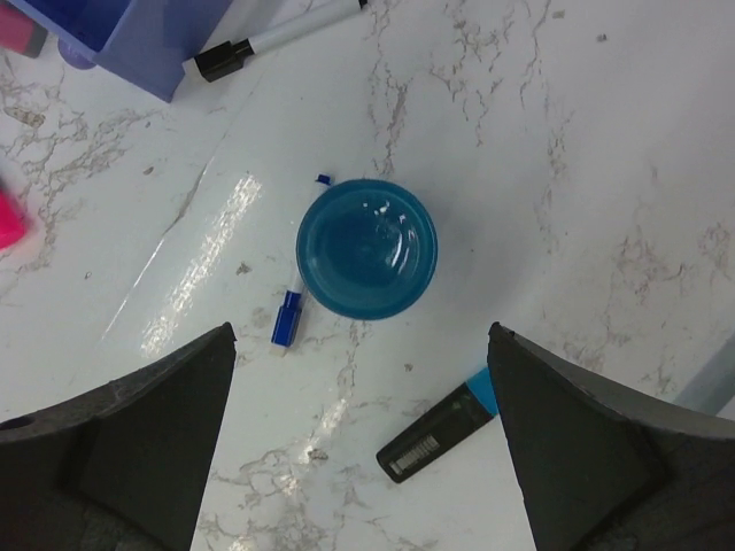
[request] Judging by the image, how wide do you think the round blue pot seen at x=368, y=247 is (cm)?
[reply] about 6.4cm
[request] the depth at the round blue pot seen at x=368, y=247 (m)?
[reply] about 0.202m
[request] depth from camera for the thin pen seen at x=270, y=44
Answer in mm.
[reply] about 261mm
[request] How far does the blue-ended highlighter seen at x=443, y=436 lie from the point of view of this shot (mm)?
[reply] about 266mm
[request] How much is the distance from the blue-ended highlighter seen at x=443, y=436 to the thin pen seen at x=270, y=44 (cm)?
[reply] about 25.3cm
